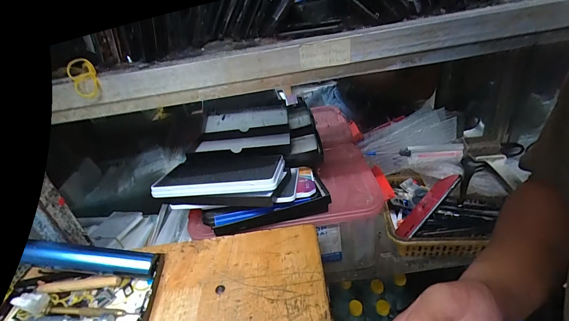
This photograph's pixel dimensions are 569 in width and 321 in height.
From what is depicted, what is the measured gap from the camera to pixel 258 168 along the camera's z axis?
0.46 metres

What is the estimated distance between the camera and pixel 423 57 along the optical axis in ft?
0.96

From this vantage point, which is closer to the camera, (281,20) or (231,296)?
(281,20)

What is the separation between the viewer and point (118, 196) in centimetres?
64.6

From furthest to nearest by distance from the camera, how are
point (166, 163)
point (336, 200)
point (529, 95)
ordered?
point (166, 163), point (529, 95), point (336, 200)

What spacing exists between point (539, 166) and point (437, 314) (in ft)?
0.78

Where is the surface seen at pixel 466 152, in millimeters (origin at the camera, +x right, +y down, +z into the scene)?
(325, -15, 543)

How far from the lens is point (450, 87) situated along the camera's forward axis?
28.85 inches

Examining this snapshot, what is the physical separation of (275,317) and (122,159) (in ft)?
2.15

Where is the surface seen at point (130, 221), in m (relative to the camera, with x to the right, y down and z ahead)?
(-0.285, 0.113, 0.562)

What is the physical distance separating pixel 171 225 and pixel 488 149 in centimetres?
58.6

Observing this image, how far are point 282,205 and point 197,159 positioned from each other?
163 mm

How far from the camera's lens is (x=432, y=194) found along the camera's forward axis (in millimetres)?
571

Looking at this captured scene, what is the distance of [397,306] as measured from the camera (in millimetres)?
785

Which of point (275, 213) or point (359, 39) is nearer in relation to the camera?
point (359, 39)

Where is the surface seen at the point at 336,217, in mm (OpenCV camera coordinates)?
(77, 84, 450)

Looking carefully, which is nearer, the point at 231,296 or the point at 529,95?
the point at 231,296

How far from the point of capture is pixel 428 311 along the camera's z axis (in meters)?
0.22

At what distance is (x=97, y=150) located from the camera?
752 mm

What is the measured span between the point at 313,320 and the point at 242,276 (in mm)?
97

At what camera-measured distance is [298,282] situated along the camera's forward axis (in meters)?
0.33

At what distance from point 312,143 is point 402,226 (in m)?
0.23

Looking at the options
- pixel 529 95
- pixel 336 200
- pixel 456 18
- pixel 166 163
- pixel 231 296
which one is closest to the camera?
pixel 456 18
